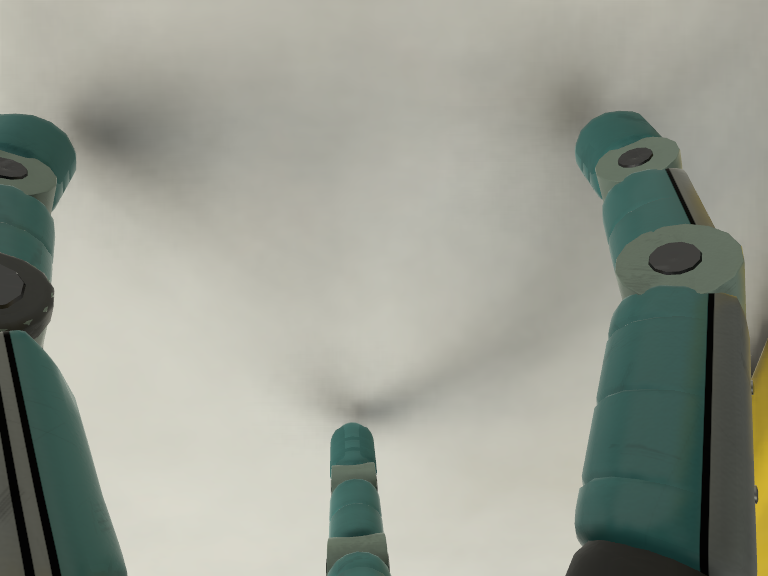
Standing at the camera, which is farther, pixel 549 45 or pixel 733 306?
pixel 549 45

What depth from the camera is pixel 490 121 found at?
12.5cm

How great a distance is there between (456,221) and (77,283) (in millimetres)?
127

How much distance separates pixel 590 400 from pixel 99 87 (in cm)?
22.4

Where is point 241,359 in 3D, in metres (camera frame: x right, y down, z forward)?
(-0.056, 0.028, 0.170)

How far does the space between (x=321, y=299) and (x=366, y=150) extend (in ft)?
0.186

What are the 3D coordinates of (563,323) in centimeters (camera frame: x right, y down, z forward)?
(7.3, 1.4, 17.6)

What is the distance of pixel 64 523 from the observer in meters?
0.047

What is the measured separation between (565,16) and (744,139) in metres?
0.075

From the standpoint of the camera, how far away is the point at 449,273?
15.5cm

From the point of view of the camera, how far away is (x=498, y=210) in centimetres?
14.2

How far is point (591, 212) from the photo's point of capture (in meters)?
0.146

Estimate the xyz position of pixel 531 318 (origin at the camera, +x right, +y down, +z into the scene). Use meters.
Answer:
(0.059, 0.012, 0.172)

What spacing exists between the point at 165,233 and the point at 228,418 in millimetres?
92

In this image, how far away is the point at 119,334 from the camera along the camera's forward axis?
0.157 m

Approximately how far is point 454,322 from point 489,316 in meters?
0.014

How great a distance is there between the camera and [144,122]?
0.116m

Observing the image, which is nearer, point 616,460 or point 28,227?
point 616,460

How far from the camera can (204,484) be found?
0.218m

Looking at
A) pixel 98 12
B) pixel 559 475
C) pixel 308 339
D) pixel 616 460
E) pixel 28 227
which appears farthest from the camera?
pixel 559 475

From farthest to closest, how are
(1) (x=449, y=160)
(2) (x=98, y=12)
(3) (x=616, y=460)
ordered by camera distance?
1. (1) (x=449, y=160)
2. (2) (x=98, y=12)
3. (3) (x=616, y=460)

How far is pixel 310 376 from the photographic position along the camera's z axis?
0.589 feet

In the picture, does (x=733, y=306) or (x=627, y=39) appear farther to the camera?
(x=627, y=39)
